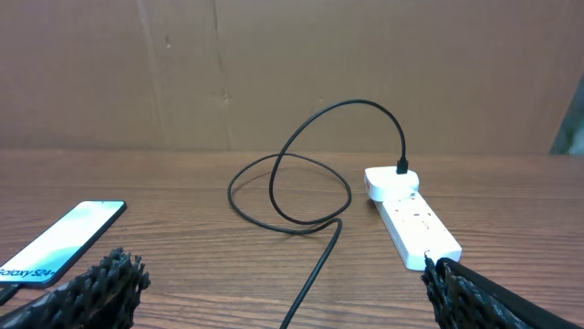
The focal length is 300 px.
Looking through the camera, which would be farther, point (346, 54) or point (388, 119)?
point (388, 119)

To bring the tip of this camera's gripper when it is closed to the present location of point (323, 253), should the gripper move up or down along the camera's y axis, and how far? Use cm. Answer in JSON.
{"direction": "down", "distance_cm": 6.8}

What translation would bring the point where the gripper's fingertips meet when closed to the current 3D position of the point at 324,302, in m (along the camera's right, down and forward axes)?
(0.036, 0.104, 0.202)

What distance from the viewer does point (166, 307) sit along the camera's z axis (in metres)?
0.294

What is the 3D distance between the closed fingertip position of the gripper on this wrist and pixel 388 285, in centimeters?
26.1

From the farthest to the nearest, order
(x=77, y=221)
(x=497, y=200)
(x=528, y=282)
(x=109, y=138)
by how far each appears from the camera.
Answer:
(x=109, y=138), (x=497, y=200), (x=77, y=221), (x=528, y=282)

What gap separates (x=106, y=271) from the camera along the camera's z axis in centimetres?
7.7

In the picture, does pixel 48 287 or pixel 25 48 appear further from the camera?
pixel 25 48

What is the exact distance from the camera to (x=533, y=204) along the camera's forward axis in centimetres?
44.0

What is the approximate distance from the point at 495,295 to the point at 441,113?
584 mm

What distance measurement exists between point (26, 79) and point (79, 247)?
1.606 ft

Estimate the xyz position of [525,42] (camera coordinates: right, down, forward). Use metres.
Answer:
(0.412, -0.211, 0.512)

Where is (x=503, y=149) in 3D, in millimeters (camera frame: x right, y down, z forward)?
(437, -28, 599)

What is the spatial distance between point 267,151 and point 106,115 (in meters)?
0.363

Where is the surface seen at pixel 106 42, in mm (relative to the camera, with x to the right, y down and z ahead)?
(-359, -237, 575)

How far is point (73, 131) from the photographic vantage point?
2.198 feet

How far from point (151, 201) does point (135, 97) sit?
27.0 cm

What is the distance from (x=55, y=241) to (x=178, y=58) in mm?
375

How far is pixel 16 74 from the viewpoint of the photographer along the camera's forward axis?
62.5 centimetres

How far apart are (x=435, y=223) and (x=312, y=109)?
32.6 cm

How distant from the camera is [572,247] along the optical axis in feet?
1.174

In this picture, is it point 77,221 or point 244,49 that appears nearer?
point 77,221

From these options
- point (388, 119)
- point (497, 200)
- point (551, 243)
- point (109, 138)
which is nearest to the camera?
point (551, 243)

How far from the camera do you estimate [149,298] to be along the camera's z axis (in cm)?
30.4

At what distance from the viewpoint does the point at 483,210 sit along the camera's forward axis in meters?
0.428

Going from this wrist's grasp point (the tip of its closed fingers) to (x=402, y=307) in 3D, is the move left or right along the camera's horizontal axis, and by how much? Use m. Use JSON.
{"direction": "right", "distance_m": 0.112}

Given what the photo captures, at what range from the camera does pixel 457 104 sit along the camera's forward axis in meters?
0.569
